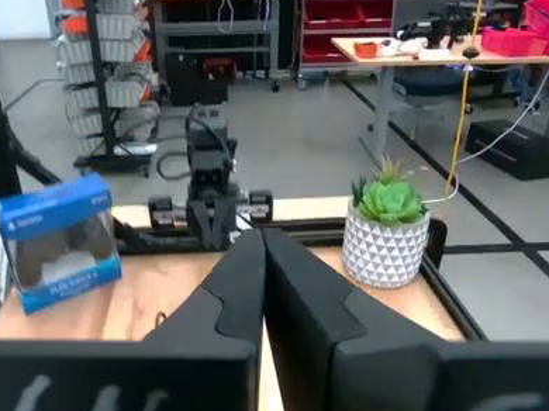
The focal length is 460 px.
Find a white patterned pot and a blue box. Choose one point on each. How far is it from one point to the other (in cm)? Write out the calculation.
White patterned pot: pixel (383, 252), depth: about 71.4 cm
Blue box: pixel (54, 221), depth: about 67.9 cm
Difference in the image plane: about 50.7 cm
Depth difference = 71.4 - 67.9 = 3.5 cm
Distance = sqrt(difference in the image plane^2 + depth difference^2) = sqrt(50.7^2 + 3.5^2) = 50.8 cm
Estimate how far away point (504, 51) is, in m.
2.41
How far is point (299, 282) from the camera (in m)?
0.08
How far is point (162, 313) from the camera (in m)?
0.71
